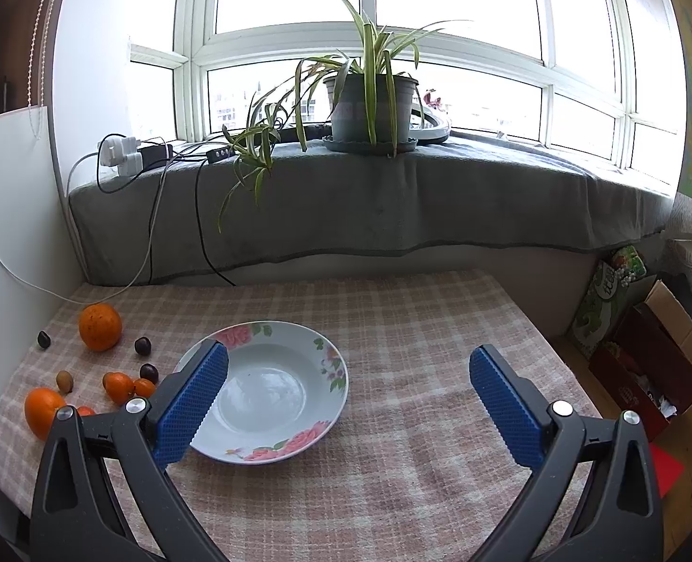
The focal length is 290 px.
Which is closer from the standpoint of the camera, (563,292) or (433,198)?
(433,198)

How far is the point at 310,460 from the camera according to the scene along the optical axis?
21.6 centimetres

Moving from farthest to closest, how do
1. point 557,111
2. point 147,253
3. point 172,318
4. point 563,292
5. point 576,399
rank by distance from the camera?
point 557,111, point 563,292, point 147,253, point 172,318, point 576,399

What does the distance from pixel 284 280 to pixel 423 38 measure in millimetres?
1059

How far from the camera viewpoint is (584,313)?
1.863ft

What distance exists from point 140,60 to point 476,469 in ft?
3.873

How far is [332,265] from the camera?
46.6 cm

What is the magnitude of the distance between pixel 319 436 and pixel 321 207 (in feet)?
1.020

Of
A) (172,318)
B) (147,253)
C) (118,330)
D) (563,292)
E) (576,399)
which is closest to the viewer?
(576,399)

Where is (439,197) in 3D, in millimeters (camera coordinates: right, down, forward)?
(143, -126, 416)

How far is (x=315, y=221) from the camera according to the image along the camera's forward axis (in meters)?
0.428

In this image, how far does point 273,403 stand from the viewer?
26.5cm

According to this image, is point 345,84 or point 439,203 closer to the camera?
point 345,84

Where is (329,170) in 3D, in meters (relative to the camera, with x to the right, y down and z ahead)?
(-0.023, -0.155, 0.389)

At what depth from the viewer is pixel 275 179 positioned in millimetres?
393

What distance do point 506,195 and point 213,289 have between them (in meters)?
0.508

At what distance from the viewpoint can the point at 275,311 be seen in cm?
39.8

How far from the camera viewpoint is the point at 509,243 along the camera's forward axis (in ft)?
1.526

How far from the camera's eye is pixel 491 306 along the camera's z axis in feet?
1.282

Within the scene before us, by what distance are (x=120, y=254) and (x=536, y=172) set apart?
2.519ft

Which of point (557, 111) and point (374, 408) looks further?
point (557, 111)

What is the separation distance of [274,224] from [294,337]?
0.632 ft

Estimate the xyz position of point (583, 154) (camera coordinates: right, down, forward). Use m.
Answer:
(1.300, -0.663, 1.087)
